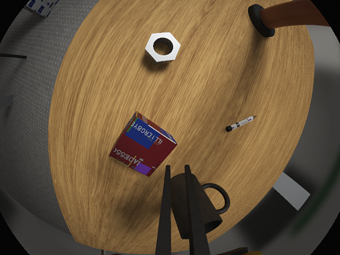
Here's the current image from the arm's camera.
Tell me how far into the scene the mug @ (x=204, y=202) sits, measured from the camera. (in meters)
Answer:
Roughly 0.148 meters
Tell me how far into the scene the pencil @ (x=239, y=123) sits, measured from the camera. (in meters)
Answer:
Roughly 0.198 meters
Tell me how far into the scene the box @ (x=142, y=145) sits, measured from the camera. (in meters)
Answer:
Roughly 0.143 meters
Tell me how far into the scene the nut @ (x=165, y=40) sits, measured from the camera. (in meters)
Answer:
Roughly 0.123 meters
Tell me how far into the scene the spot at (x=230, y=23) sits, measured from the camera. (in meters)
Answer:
Roughly 0.136 meters
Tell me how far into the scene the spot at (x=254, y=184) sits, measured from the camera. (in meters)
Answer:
Roughly 0.338 meters
